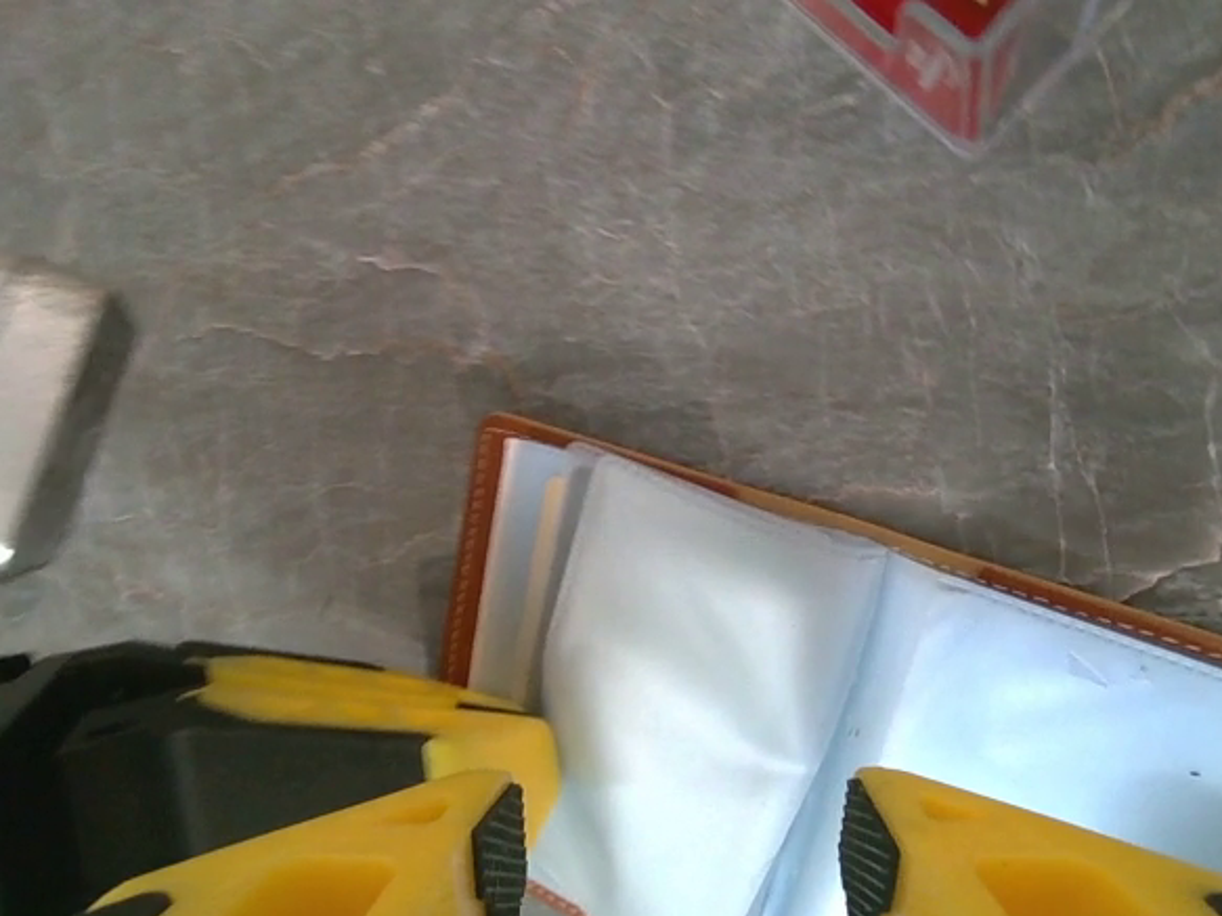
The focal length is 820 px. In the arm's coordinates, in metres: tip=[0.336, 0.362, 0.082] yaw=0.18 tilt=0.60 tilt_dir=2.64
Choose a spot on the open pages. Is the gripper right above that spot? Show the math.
Open pages: at (713, 692)
Going straight down, the gripper lands at: (822, 681)
Offset right in the image ≈ -0.020 m
Offset up in the image ≈ -0.005 m
Image right, in the arm's axes = (cos(yaw), sin(yaw)) = (cos(0.18), sin(0.18)) = (0.984, 0.179)
Image up, in the arm's axes = (-sin(yaw), cos(yaw)) = (-0.179, 0.984)
Move = offset right * image right + offset up * image up = -0.020 * (0.984, 0.179) + (-0.005) * (-0.179, 0.984) = (-0.019, -0.009) m
New position = tip + move = (0.336, 0.362) + (-0.019, -0.009) = (0.317, 0.353) m
Distance to move = sqrt((-0.019)^2 + (-0.009)^2) = 0.021 m
Lined up (within 0.02 m)? 0.021 >= 0.02, so no
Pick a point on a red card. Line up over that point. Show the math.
Red card: at (925, 51)
Going straight down, the gripper lands at: (822, 681)
Offset right in the image ≈ 0.013 m
Offset up in the image ≈ 0.101 m
Image right, in the arm's axes = (cos(yaw), sin(yaw)) = (cos(0.18), sin(0.18)) = (0.984, 0.179)
Image up, in the arm's axes = (-sin(yaw), cos(yaw)) = (-0.179, 0.984)
Move = offset right * image right + offset up * image up = 0.013 * (0.984, 0.179) + 0.101 * (-0.179, 0.984) = (-0.005, 0.102) m
New position = tip + move = (0.336, 0.362) + (-0.005, 0.102) = (0.331, 0.464) m
Distance to move = sqrt((-0.005)^2 + 0.102^2) = 0.102 m
Lined up already (within 0.02 m)? 0.102 >= 0.02, so no
